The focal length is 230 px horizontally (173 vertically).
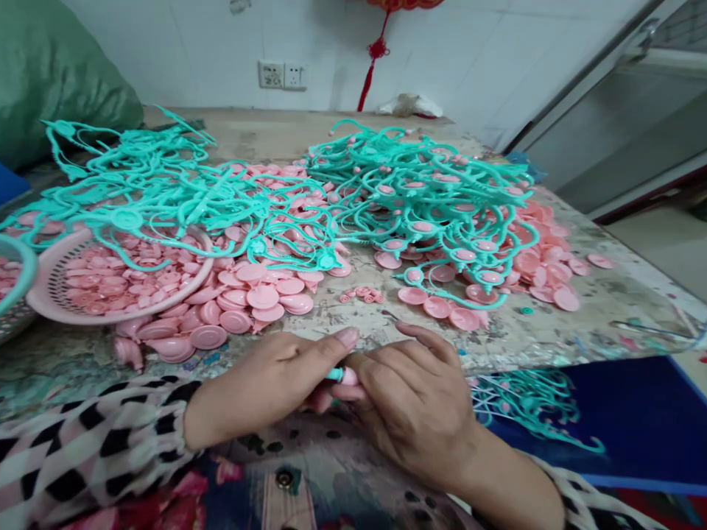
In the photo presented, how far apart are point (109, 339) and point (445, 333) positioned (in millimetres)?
496

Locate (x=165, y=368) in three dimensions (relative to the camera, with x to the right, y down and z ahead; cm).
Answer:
(-24.8, 18.3, 26.3)

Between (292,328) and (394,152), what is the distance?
51.4cm

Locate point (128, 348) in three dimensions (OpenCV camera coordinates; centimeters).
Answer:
(-28.3, 14.1, 24.1)

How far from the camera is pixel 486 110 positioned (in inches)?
50.54

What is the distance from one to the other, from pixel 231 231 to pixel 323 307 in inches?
9.36

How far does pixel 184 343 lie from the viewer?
27.1cm

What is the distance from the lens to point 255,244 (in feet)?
1.214

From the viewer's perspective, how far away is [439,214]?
0.428 meters

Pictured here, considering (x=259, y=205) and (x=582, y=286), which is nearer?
(x=259, y=205)

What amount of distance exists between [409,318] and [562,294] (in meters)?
0.294

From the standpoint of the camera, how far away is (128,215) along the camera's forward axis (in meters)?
0.228

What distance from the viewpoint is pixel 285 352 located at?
150 millimetres

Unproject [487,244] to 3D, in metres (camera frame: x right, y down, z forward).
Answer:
(0.196, -0.041, 0.404)

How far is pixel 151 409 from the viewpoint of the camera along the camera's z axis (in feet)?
0.385

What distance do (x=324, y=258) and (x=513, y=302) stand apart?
1.127 feet

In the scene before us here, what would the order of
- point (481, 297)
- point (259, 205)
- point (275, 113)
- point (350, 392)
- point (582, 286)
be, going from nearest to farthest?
1. point (350, 392)
2. point (259, 205)
3. point (481, 297)
4. point (582, 286)
5. point (275, 113)

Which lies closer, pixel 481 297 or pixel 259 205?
pixel 259 205

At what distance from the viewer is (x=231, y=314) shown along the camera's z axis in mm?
297

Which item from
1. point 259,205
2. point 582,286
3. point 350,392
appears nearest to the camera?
point 350,392

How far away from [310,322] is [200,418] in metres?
0.231

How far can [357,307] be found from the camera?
386 millimetres

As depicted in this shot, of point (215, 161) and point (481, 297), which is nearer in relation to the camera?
point (481, 297)
